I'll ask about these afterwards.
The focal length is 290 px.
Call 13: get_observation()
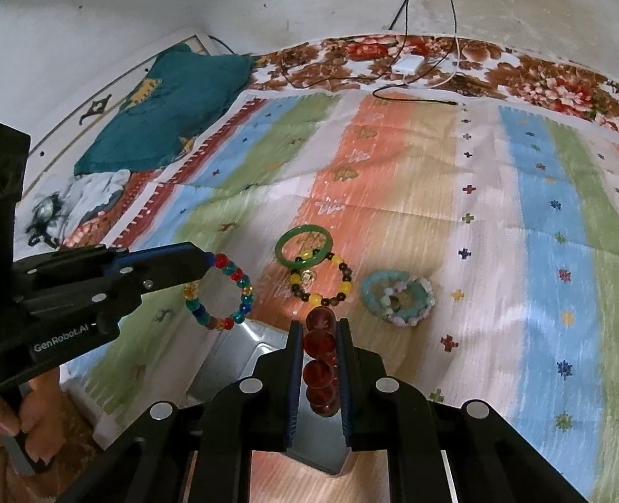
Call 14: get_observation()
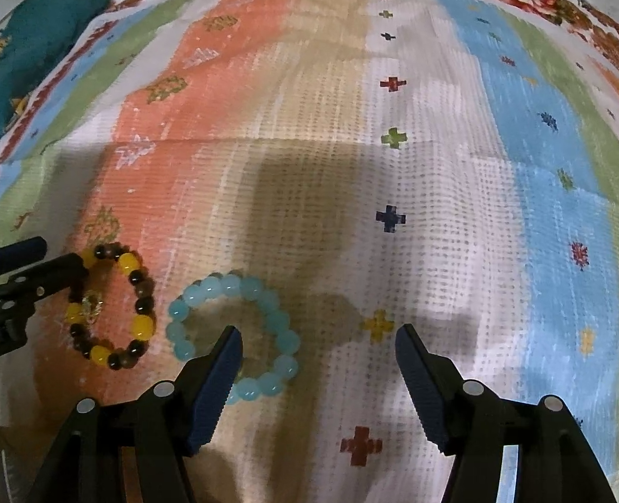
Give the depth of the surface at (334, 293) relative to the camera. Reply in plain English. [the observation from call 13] About 12.8 inches.
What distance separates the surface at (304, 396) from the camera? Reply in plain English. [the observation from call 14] The surface at (304, 396) sits about 4.9 inches away.
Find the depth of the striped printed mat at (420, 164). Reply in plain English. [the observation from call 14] Close to 6.4 inches.
